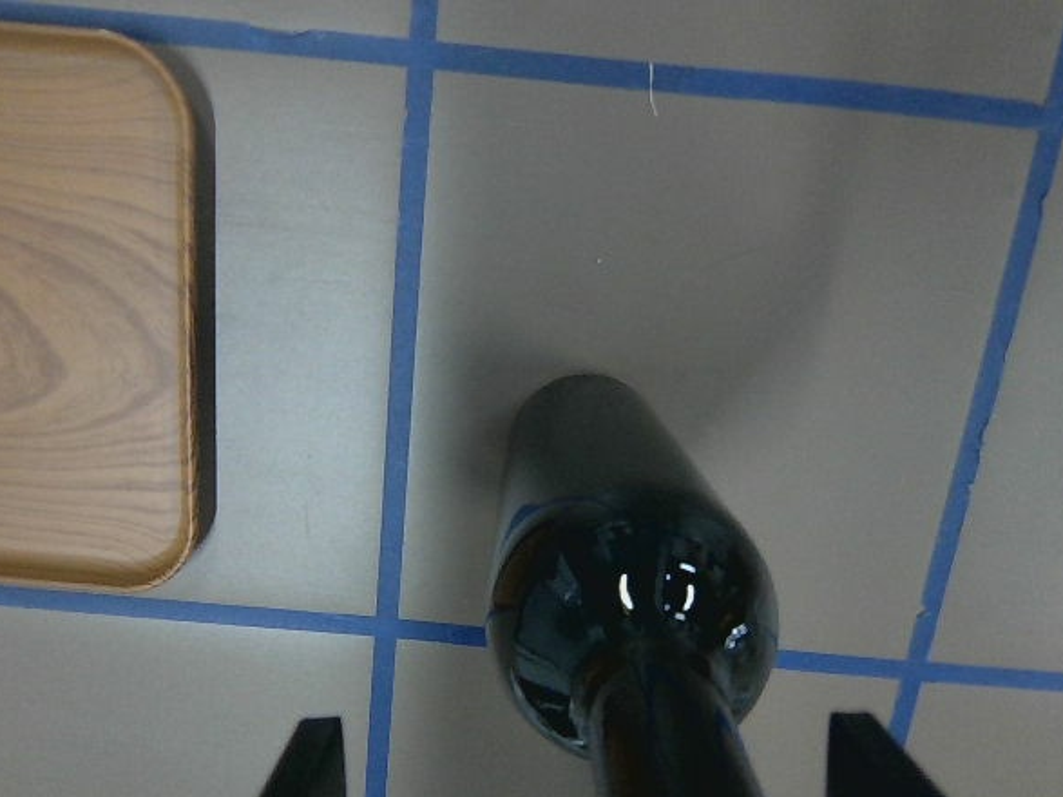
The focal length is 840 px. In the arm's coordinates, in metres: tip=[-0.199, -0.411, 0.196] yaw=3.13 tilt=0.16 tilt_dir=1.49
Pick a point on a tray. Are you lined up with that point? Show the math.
Tray: pixel (42, 308)
Going straight down, the gripper lands at: (580, 738)
Offset right in the image ≈ -0.206 m
Offset up in the image ≈ 0.060 m
Image right, in the arm's axes = (cos(yaw), sin(yaw)) = (cos(3.13), sin(3.13)) = (-1.000, 0.012)
Image up, in the arm's axes = (-sin(yaw), cos(yaw)) = (-0.012, -1.000)
Move = offset right × image right + offset up × image up = -0.206 × (-1.000, 0.012) + 0.060 × (-0.012, -1.000) = (0.205, -0.062) m
New position = tip + move = (-0.199, -0.411) + (0.205, -0.062) = (0.006, -0.473) m
Distance to move = √(0.205² + (-0.062)²) = 0.214 m
Lined up (within 0.02 m)? 0.214 ≥ 0.02, so no
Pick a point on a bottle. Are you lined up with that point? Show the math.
Bottle: pixel (631, 546)
Going straight down, the gripper lands at: (580, 738)
Offset right in the image ≈ 0.014 m
Offset up in the image ≈ 0.023 m
Image right, in the arm's axes = (cos(yaw), sin(yaw)) = (cos(3.13), sin(3.13)) = (-1.000, 0.012)
Image up, in the arm's axes = (-sin(yaw), cos(yaw)) = (-0.012, -1.000)
Move = offset right × image right + offset up × image up = 0.014 × (-1.000, 0.012) + 0.023 × (-0.012, -1.000) = (-0.014, -0.023) m
New position = tip + move = (-0.199, -0.411) + (-0.014, -0.023) = (-0.213, -0.434) m
Distance to move = √((-0.014)² + (-0.023)²) = 0.027 m
Lined up (within 0.02 m)? 0.027 ≥ 0.02, so no
